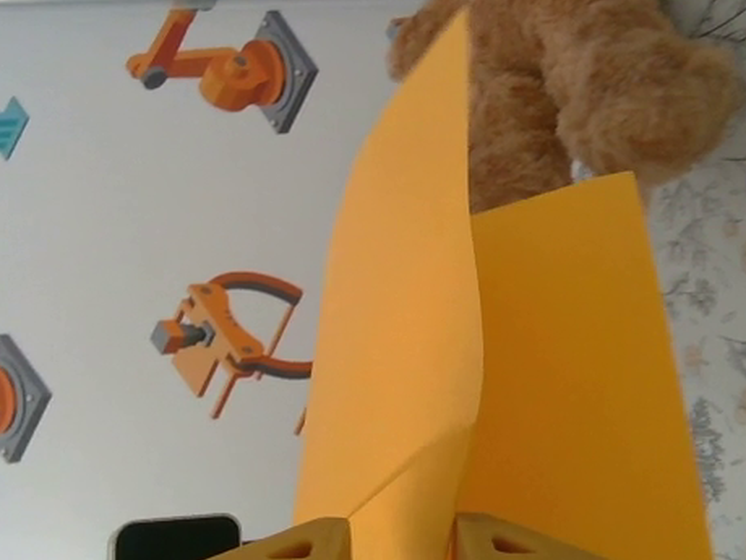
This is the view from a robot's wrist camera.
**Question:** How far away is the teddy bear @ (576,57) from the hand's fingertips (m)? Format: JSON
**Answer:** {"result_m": 0.24}

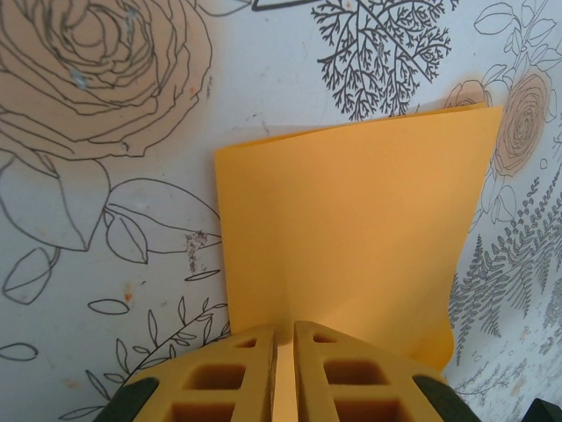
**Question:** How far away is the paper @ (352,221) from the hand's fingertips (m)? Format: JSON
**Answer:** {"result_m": 0.04}

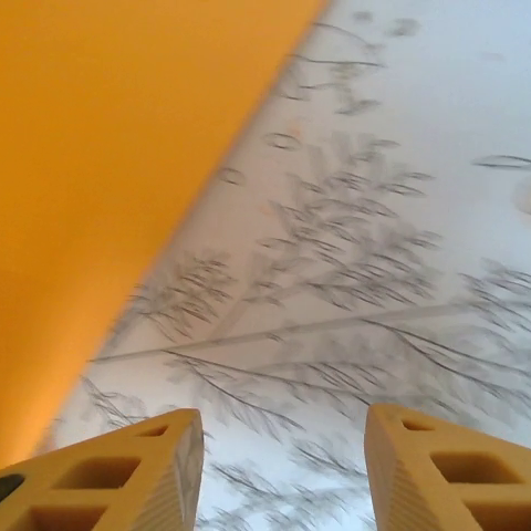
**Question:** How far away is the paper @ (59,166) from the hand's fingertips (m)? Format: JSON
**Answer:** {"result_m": 0.09}

